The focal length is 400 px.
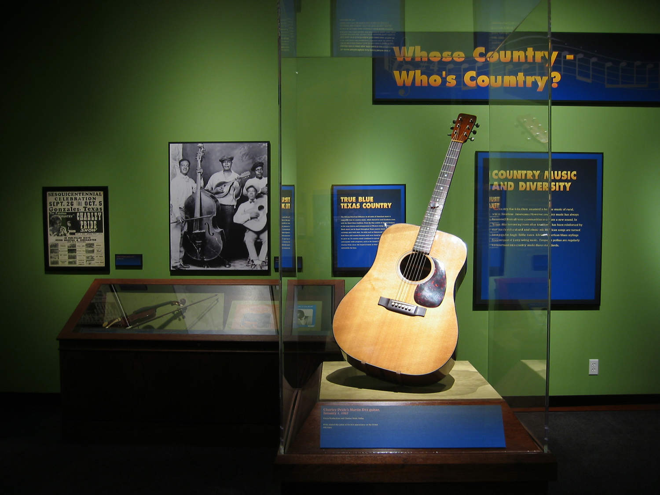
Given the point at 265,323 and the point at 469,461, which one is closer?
the point at 469,461

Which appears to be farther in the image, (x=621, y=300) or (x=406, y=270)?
(x=621, y=300)

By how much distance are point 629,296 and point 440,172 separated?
5.58 ft

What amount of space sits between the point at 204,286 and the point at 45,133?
1.33 meters

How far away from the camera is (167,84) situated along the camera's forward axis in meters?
2.30

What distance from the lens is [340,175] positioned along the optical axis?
1.28 metres

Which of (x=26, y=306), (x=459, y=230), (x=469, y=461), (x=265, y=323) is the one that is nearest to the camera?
(x=469, y=461)

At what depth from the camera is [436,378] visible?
4.19 feet

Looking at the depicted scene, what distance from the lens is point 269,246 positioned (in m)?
2.30

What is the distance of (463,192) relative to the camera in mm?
1342

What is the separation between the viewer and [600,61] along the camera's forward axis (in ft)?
7.28

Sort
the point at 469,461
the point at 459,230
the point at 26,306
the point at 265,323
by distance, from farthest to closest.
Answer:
the point at 26,306 > the point at 265,323 > the point at 459,230 > the point at 469,461

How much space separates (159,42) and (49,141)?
34.0 inches

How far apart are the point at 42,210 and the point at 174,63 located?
1.16 metres

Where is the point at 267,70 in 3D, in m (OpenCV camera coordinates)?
(-0.36, -1.01, 2.28)

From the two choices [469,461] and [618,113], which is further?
[618,113]

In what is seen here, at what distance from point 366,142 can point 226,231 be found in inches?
49.2

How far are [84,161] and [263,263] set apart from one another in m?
1.21

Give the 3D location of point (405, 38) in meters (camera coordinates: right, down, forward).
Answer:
(0.25, -0.69, 1.31)

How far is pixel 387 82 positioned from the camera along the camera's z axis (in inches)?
52.0

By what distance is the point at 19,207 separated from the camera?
7.80ft

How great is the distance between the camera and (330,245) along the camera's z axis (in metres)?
1.29

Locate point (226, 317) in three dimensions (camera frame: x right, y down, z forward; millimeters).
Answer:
(-534, 364, 2062)
